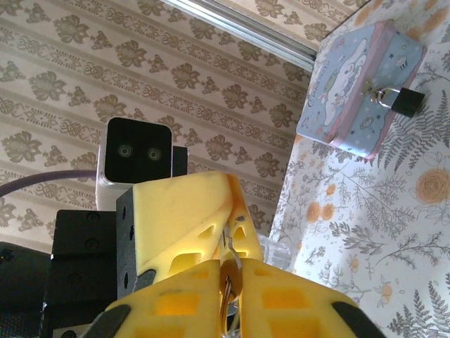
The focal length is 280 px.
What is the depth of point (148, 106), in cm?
65.4
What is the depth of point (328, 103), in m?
0.423
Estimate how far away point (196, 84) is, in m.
0.690
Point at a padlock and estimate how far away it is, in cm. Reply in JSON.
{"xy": [408, 100], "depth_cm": 34.7}
